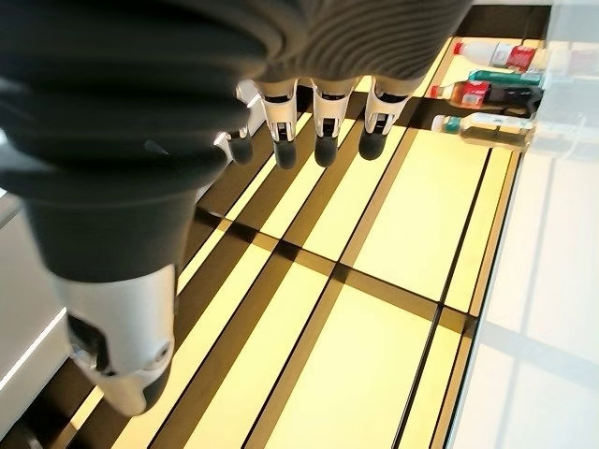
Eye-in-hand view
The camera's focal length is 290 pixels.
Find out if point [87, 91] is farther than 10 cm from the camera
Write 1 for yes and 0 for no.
0
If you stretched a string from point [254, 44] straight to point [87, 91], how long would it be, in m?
About 0.034 m
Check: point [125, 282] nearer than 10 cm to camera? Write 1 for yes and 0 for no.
1
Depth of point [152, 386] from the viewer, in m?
About 0.101 m
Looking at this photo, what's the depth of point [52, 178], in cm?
About 6.1 cm
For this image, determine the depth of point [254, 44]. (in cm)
About 6.2 cm
